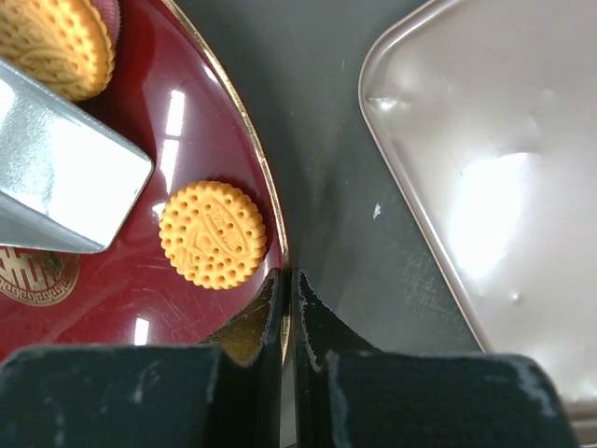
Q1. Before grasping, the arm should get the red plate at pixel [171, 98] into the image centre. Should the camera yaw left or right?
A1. Left.

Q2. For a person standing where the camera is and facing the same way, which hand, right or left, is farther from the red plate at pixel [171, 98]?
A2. Right.

